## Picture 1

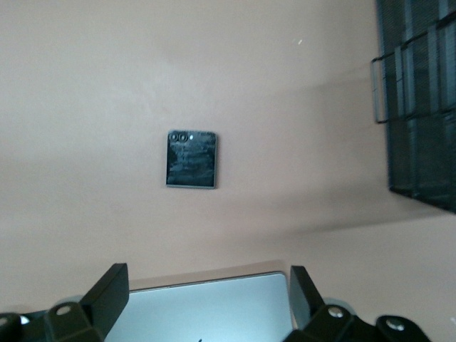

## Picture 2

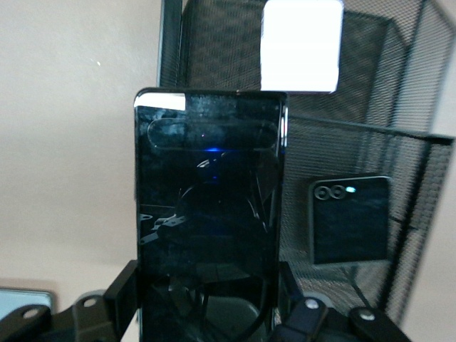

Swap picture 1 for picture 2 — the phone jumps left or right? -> right
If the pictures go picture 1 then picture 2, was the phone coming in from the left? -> yes
